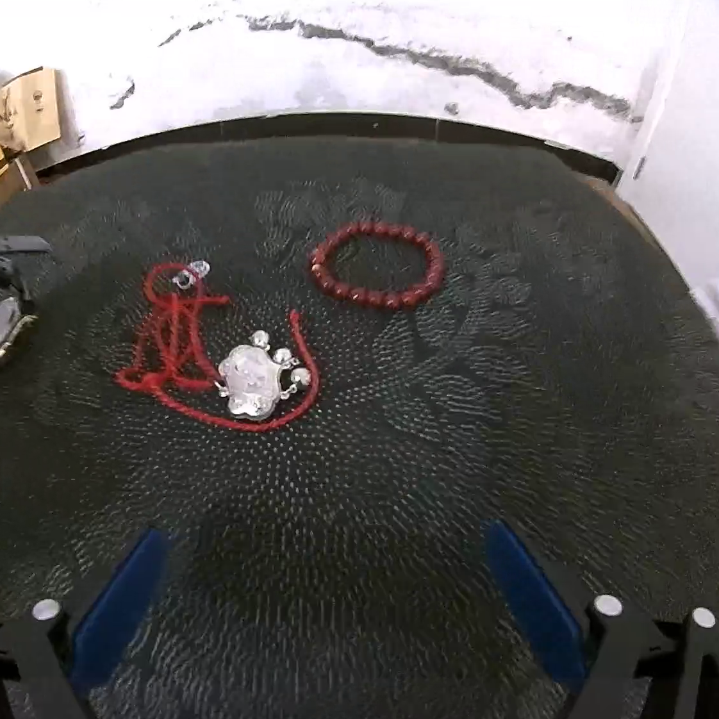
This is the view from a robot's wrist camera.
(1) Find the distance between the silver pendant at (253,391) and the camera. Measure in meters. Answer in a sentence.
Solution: From the lens, the silver pendant at (253,391) is about 0.144 meters away.
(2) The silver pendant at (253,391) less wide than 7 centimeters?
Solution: yes
